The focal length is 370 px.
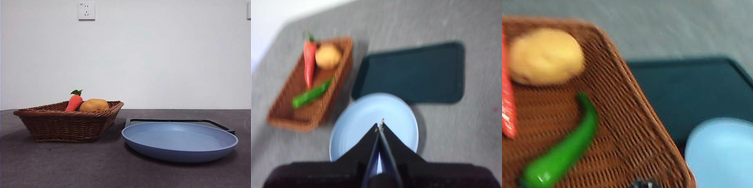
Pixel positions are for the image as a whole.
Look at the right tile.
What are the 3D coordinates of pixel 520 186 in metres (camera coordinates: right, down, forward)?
(-0.099, 0.086, 0.348)

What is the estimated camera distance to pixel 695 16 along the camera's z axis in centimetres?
76.6

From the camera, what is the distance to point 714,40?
0.719 metres

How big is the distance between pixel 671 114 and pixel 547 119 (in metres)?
0.175

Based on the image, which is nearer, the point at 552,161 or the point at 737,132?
the point at 552,161

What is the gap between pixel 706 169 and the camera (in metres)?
0.467

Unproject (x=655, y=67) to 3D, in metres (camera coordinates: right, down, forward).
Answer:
(0.043, -0.042, 0.587)

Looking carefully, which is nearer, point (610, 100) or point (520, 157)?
point (520, 157)

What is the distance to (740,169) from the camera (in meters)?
0.488

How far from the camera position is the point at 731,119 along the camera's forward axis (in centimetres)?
55.9

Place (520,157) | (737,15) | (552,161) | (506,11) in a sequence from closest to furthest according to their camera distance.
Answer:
(552,161) → (520,157) → (506,11) → (737,15)

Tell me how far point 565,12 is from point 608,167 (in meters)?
0.309

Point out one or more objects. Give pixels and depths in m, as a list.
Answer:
- green pepper [561,155]: 0.365 m
- tan potato [545,55]: 0.428 m
- brown wicker basket [638,124]: 0.420 m

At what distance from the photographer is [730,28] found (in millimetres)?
782

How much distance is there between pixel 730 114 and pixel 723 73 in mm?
103

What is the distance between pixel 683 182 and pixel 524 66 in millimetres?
215

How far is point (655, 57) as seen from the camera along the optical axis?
61.2cm

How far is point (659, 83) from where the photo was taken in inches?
22.07
